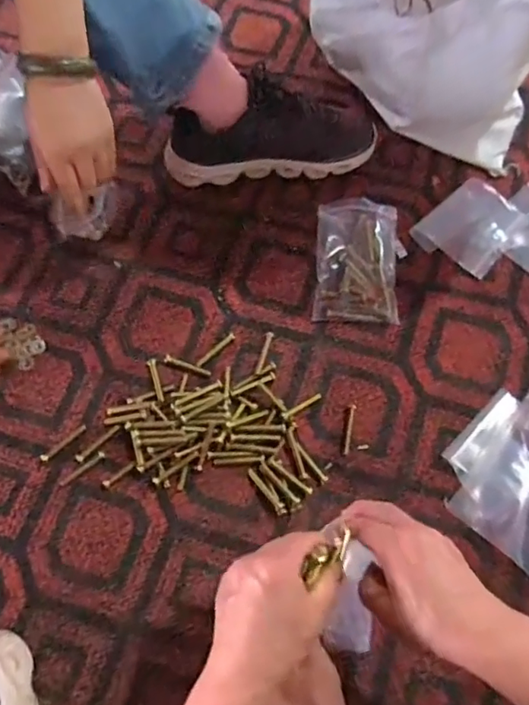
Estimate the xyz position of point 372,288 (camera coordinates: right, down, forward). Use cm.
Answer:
(12.4, -7.4, 60.6)

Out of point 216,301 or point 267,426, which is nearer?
point 267,426

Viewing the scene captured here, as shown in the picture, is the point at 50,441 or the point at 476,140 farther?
the point at 476,140

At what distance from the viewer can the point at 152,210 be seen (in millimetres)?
648

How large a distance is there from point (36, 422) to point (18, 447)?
31 millimetres

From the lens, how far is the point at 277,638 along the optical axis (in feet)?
1.07

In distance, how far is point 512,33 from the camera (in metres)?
0.54

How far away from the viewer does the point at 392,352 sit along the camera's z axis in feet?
1.96

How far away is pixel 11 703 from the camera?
0.44 m

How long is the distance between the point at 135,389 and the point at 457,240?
418 mm

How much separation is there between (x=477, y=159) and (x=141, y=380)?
0.51 meters

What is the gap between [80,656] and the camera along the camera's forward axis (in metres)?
0.50

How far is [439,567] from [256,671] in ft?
0.44

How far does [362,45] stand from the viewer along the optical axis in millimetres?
600

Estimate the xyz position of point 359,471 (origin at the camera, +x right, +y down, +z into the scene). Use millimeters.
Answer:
(99, 124, 550)

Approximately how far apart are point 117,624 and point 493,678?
1.133ft

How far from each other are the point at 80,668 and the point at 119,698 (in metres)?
0.05

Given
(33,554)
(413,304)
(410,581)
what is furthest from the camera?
(413,304)

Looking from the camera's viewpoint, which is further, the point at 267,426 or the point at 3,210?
the point at 3,210

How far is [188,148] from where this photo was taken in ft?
2.18

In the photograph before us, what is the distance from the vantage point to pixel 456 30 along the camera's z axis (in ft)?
1.81

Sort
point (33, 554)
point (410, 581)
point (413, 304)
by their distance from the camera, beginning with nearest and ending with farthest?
point (410, 581), point (33, 554), point (413, 304)

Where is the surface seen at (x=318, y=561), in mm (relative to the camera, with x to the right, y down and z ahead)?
(37, 144, 363)
